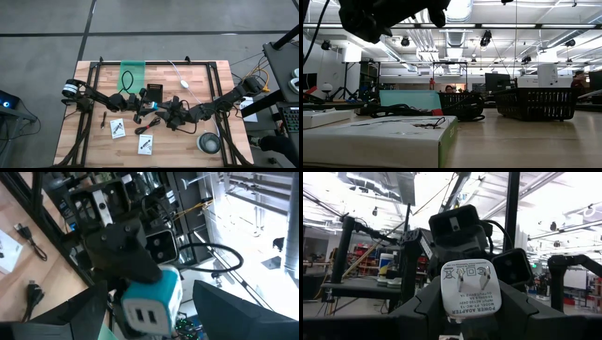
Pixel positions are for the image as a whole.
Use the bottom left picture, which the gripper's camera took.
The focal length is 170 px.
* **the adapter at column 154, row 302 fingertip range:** 0.6 in.
